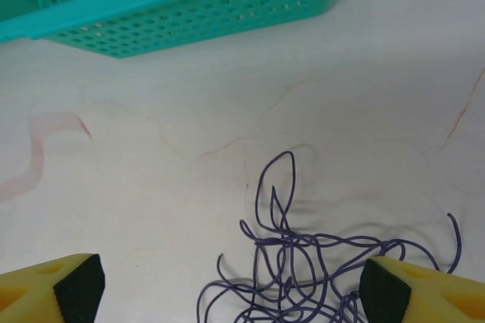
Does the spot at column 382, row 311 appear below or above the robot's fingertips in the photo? below
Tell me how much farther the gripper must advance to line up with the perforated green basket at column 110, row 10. approx. 4.2 inches
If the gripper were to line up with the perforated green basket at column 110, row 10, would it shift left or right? left
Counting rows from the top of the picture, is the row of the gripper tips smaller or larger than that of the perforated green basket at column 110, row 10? larger
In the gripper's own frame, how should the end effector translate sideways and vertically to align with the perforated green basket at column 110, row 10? left: 2.4 inches, up: 2.7 inches
